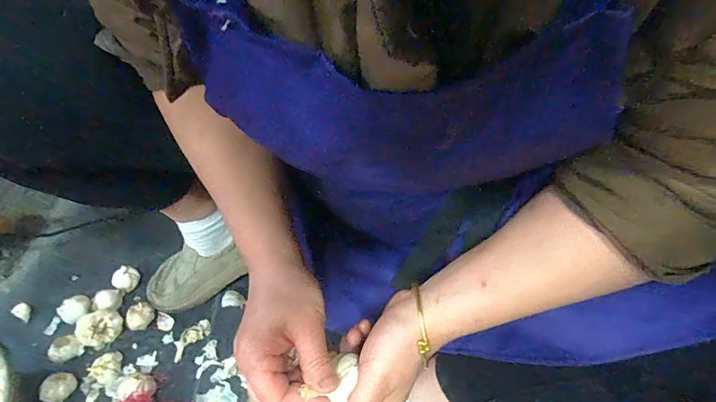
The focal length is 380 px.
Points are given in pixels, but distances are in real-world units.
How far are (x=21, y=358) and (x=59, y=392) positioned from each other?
0.102 metres

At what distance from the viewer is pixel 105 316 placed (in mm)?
616

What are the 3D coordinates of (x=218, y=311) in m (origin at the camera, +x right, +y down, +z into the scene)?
(-0.238, 0.190, 0.659)

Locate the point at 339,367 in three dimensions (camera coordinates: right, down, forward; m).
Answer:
(-0.014, 0.131, 0.302)

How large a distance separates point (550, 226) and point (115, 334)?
2.177 feet

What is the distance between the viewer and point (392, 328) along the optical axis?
299mm

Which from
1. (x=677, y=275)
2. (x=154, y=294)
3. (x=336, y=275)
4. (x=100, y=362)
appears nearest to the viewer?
(x=677, y=275)

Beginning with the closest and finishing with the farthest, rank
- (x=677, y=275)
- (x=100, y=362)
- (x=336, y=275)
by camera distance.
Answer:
(x=677, y=275) < (x=336, y=275) < (x=100, y=362)

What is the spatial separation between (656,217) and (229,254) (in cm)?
56.5

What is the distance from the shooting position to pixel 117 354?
595 mm

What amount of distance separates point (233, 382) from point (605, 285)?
0.541 m

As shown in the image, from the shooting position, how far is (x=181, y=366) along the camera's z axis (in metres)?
0.613

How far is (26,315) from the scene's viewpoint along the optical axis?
25.67 inches

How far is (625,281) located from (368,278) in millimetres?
283

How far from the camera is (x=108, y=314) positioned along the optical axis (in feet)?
2.033

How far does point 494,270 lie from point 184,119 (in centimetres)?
26.4

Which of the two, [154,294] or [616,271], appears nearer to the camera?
[616,271]

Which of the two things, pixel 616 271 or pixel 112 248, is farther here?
pixel 112 248

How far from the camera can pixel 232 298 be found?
65.7cm

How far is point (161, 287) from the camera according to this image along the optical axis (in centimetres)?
65.0

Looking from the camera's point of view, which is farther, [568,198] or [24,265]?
[24,265]

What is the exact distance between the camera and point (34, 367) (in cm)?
58.9

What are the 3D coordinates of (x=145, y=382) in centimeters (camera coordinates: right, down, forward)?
(-31.1, 26.5, 56.1)
